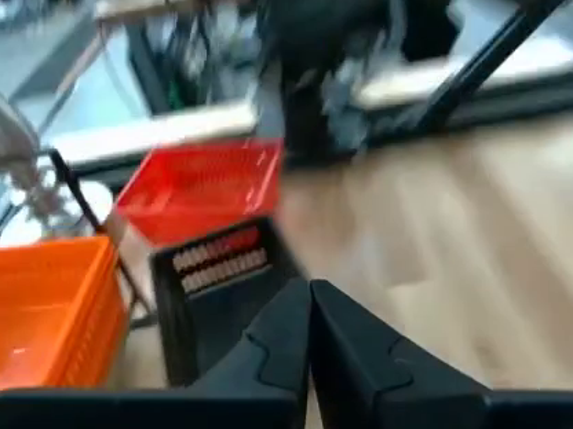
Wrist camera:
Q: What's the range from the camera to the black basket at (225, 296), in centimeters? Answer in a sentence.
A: I'd say 39.1 cm.
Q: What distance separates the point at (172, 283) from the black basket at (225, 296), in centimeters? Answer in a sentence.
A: It comes to 4.7 cm.
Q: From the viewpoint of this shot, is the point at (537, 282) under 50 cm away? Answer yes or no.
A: yes
